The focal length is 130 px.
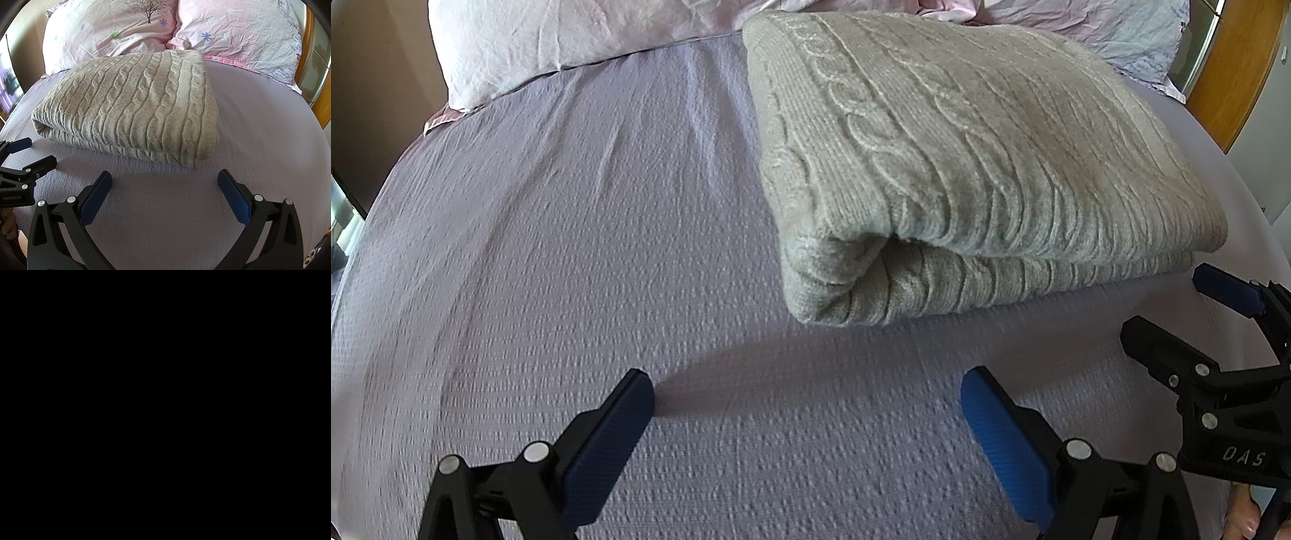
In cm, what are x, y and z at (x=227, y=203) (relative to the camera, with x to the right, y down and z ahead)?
(5.9, 6.4, 9.9)

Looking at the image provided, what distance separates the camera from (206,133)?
0.084 meters

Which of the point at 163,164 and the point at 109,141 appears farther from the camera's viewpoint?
the point at 163,164

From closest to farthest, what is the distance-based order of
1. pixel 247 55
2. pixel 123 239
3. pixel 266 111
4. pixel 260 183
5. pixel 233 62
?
pixel 123 239 < pixel 260 183 < pixel 266 111 < pixel 247 55 < pixel 233 62

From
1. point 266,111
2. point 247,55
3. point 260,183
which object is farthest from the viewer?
point 247,55

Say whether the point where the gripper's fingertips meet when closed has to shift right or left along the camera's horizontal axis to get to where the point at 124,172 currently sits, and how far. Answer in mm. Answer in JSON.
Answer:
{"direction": "left", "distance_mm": 41}

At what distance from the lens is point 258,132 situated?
0.483ft

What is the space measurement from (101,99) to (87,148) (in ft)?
0.199

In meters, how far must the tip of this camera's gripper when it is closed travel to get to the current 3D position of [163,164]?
0.010

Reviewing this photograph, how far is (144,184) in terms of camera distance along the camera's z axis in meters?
0.112

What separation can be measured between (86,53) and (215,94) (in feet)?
1.216

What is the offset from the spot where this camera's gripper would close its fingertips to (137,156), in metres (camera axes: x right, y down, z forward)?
(-0.028, -0.017, -0.008)

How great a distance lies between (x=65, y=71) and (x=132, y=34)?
0.917 ft

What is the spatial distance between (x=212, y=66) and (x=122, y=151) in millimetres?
286

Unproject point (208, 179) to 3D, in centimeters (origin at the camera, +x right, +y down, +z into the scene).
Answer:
(4.2, 4.2, 11.5)

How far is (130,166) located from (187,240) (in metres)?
0.091

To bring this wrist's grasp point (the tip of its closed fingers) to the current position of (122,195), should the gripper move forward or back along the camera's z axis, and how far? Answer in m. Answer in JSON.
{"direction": "back", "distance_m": 0.024}

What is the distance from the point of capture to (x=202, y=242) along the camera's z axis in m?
0.078

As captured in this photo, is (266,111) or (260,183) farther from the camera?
(266,111)

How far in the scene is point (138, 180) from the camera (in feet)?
0.377

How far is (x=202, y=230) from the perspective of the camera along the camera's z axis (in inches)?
3.37

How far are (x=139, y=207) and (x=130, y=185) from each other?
23mm

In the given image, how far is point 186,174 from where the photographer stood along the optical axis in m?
0.118

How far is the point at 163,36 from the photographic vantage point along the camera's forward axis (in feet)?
0.911

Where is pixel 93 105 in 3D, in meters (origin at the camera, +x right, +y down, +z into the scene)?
(-0.067, -0.028, 0.104)

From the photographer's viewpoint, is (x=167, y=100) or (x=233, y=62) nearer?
(x=167, y=100)

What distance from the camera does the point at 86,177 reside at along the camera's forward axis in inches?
4.44
